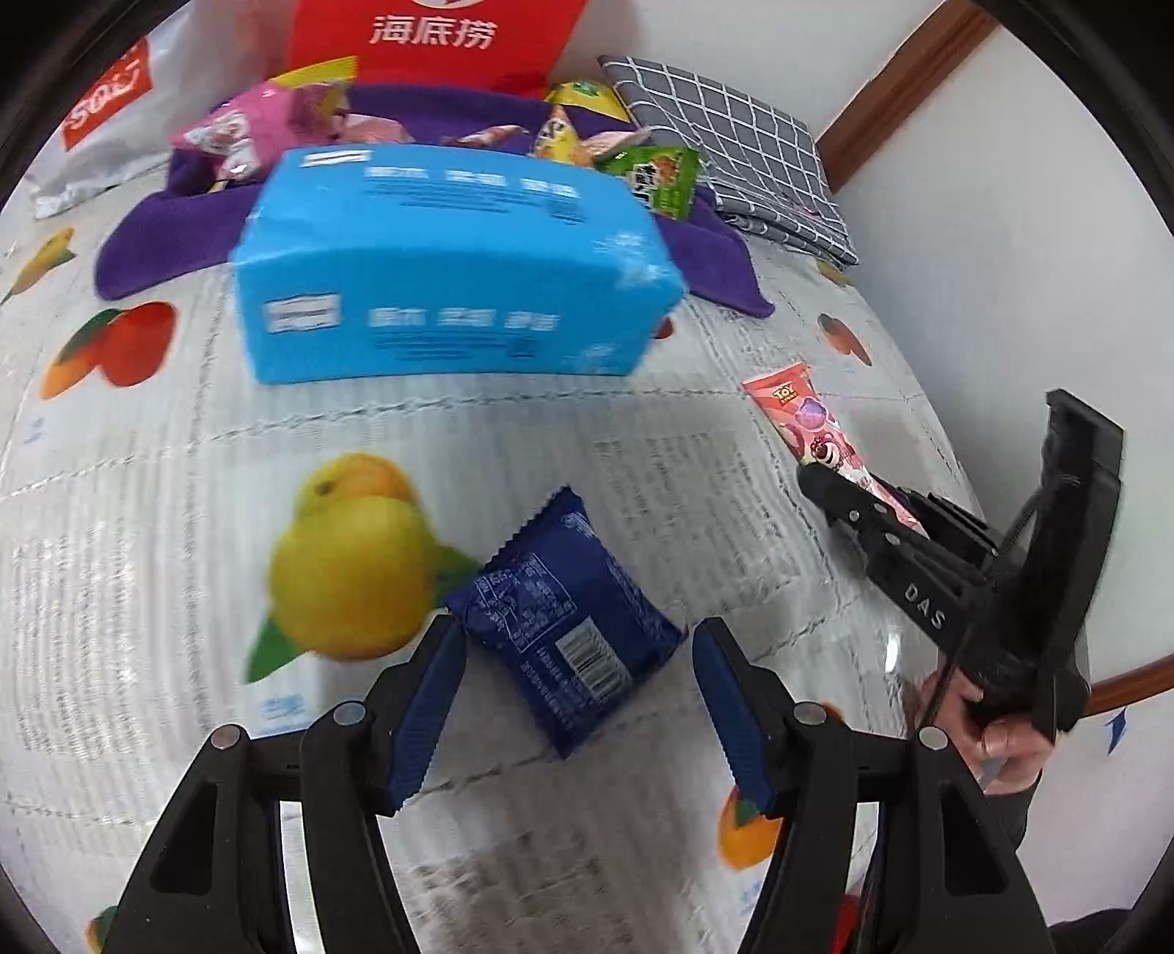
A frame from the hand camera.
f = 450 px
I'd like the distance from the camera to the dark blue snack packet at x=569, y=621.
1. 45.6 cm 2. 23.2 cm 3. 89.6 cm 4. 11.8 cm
4
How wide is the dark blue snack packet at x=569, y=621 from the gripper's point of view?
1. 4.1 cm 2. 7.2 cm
1
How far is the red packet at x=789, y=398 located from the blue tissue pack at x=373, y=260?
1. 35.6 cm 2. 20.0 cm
2
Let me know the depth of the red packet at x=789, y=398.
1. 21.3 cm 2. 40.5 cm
1
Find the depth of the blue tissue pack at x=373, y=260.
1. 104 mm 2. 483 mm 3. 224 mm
1
